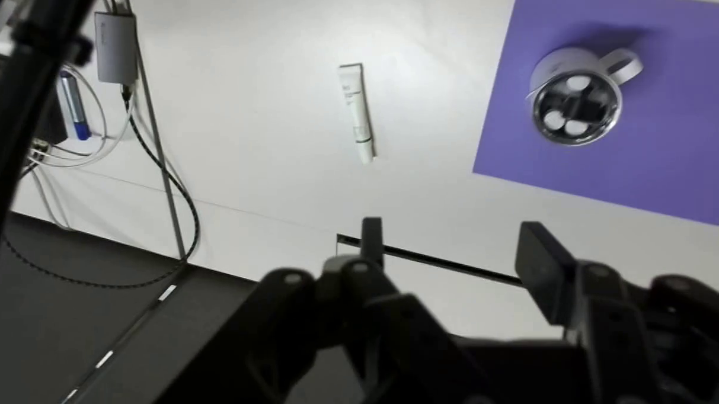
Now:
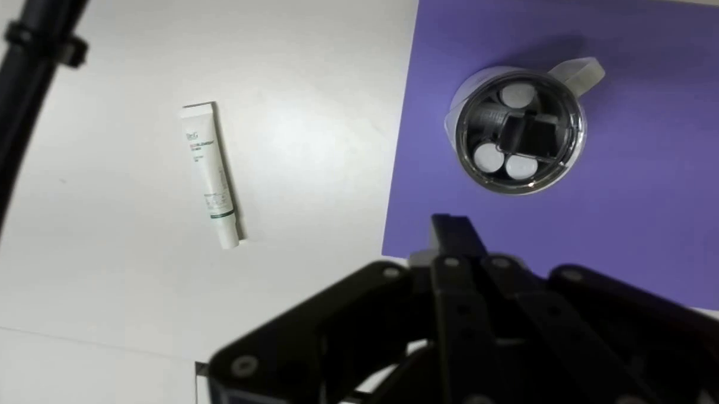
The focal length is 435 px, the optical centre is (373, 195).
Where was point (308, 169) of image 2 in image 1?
[424, 112]
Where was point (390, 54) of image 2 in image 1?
[492, 34]
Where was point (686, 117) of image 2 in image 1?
[713, 88]
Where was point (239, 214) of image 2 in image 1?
[374, 141]
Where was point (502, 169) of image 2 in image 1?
[562, 128]
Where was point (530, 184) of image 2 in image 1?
[581, 139]
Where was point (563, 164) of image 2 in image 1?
[604, 128]
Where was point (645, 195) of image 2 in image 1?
[673, 142]
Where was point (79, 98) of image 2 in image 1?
[269, 58]
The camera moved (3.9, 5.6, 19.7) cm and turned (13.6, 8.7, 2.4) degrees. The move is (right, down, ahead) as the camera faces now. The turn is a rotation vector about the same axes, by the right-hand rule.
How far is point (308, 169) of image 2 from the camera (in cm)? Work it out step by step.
Match in image 1: (424, 112)
Lens distortion: small
Without the rotation = (424, 112) rotated by (-13.6, -8.7, -2.4) degrees = (356, 216)
Shift in x = 356 - 308 = 48 px
Pixels from centre = 356 - 373 = -17 px
Depth = (focal length * move right - pixels from centre * move ahead) / shift = (435 * 3.9 - (-17) * 19.7) / 48 = (1696.5 - (-334.9)) / 48 = 2031.4 / 48 = 42.3 cm
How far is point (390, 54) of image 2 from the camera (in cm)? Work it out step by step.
Match in image 1: (492, 34)
Lens distortion: small
Without the rotation = (492, 34) rotated by (-13.6, -8.7, -2.4) degrees = (414, 144)
Shift in y = 144 - 54 = 90 px
Pixels from centre = 144 - 195 = -51 px
Depth = (focal length * move down - pixels from centre * move ahead) / shift = (435 * 5.6 - (-51) * 19.7) / 90 = (2436 - (-1004.7)) / 90 = 3440.7 / 90 = 38.2 cm
